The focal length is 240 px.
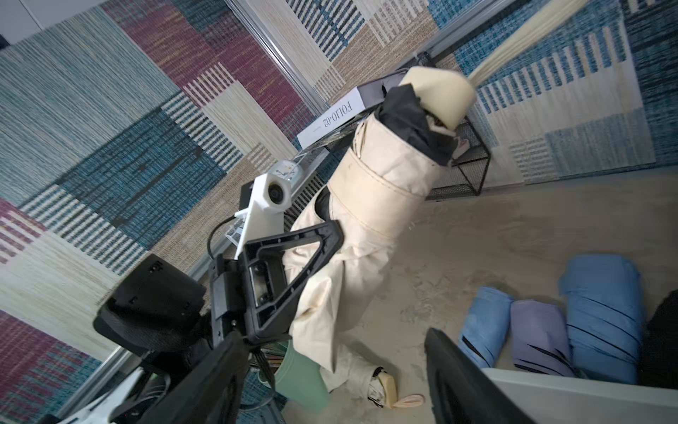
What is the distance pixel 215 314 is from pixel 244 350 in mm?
85

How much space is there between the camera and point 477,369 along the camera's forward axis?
0.072 m

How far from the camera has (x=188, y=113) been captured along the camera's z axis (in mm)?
630

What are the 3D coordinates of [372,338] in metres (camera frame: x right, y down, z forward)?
(0.094, 0.297, 0.591)

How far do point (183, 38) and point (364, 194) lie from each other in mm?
766

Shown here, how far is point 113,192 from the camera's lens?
54.4cm

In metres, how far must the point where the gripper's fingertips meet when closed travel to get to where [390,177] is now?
0.087

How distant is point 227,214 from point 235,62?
41.7 cm

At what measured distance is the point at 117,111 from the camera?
1.816 feet

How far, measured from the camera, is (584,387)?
0.216 m

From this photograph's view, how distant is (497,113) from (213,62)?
0.741 m

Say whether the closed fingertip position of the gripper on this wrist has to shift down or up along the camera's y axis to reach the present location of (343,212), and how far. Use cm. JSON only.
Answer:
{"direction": "up", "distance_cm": 4.9}

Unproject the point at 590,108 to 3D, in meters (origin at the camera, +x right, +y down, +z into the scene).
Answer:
(0.474, -0.176, 0.440)

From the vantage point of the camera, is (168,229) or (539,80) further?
(168,229)

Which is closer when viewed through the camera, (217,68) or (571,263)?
(571,263)

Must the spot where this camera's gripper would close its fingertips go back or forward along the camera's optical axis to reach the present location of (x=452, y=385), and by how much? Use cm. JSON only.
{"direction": "back", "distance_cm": 2.0}

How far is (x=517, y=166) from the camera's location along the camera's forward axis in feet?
1.924

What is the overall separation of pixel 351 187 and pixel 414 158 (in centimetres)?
4.0

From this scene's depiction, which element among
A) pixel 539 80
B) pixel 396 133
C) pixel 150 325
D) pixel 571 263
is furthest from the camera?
pixel 539 80

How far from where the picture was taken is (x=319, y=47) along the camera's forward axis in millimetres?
657

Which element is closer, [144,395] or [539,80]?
[144,395]

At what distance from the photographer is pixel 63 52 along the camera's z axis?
51.2cm

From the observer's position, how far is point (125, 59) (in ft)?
1.858

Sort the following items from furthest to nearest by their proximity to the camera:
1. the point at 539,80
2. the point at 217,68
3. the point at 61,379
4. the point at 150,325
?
the point at 217,68
the point at 61,379
the point at 539,80
the point at 150,325

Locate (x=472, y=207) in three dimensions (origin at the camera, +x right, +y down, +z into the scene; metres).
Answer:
(0.379, -0.007, 0.656)

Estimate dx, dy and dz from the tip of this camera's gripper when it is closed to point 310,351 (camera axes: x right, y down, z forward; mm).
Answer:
(-16, 31, 52)

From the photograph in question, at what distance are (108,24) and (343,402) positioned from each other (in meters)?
0.973
